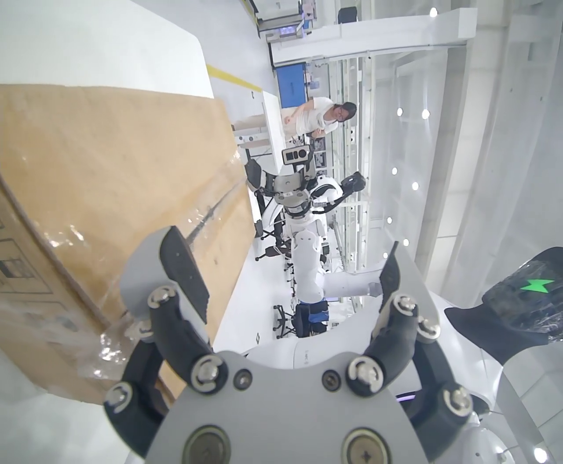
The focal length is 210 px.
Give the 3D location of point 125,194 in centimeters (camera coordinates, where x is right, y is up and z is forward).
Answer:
(-10.5, 2.4, 13.2)

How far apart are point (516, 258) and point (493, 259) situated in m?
0.508

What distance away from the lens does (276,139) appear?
5.941 feet

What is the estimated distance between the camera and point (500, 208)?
3.933 meters

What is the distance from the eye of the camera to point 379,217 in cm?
689.3

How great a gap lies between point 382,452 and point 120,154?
18.5 centimetres

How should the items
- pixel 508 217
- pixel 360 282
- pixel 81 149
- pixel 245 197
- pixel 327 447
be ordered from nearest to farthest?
pixel 327 447
pixel 81 149
pixel 245 197
pixel 360 282
pixel 508 217

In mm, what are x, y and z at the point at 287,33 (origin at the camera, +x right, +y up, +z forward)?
(3, 4649, 4681)

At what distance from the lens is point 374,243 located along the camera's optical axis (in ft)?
23.094

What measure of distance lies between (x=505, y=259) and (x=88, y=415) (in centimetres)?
609.6

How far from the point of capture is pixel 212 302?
8.82 inches

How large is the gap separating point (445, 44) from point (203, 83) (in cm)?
547.1

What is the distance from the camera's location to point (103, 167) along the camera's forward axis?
4.67 inches

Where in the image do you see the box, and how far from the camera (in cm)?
(110, 175), 12.3 cm

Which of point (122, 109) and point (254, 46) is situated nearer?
point (122, 109)

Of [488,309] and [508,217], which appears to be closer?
[488,309]

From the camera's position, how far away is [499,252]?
4155mm

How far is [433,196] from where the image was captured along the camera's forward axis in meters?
5.373
